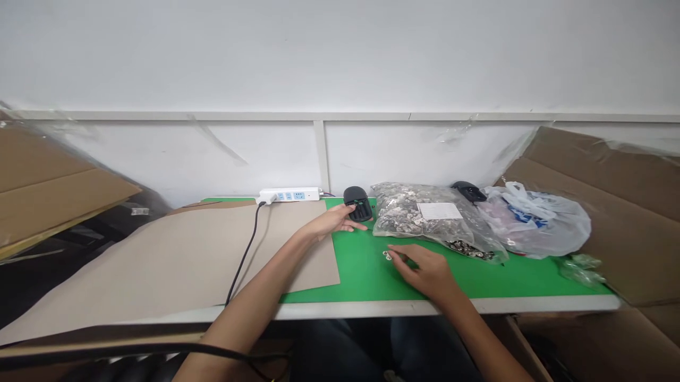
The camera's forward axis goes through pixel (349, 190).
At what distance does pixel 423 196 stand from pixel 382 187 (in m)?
0.134

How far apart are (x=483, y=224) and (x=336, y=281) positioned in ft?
1.322

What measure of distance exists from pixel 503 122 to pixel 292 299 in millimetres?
724

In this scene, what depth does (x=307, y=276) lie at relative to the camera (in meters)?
0.342

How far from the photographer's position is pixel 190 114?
1.280 feet

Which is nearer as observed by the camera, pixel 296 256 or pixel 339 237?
pixel 296 256

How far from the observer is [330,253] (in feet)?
1.280

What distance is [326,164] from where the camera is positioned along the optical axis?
50.8 centimetres

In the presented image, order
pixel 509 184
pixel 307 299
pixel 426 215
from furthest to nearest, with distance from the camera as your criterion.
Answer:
1. pixel 509 184
2. pixel 426 215
3. pixel 307 299

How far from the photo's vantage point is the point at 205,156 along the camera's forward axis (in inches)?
19.63

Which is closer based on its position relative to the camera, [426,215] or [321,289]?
[321,289]

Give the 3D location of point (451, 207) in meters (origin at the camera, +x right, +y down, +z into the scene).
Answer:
(0.259, 0.059, 0.426)

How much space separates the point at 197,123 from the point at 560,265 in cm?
96.6

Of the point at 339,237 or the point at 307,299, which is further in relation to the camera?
the point at 339,237

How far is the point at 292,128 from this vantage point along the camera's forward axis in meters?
0.420

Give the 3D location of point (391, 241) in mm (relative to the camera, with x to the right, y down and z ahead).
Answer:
(104, 168, 414)

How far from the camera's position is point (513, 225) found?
0.400 m

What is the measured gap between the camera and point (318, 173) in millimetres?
528

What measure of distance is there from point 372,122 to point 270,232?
46.6 centimetres

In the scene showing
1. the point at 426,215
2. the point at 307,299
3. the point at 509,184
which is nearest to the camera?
the point at 307,299

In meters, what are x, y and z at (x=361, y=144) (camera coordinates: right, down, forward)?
(0.033, -0.175, 0.474)

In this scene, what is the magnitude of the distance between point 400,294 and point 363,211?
22.0cm

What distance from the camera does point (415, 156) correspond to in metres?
0.517
